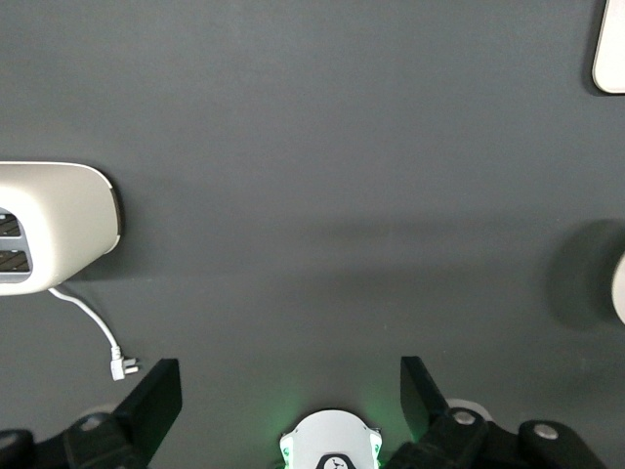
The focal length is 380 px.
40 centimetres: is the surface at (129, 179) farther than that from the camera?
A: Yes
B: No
A: Yes
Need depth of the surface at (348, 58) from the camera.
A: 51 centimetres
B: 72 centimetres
A: 51 centimetres
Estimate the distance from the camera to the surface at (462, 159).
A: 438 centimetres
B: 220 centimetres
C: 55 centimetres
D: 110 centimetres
C: 55 centimetres
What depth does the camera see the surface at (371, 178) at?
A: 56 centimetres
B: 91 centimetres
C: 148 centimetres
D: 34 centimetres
A: 56 centimetres
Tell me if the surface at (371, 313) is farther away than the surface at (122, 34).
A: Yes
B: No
A: Yes
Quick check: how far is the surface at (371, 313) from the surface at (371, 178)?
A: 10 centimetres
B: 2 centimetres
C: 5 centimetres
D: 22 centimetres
D: 22 centimetres
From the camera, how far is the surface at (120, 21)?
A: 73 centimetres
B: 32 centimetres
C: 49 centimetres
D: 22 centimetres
C: 49 centimetres
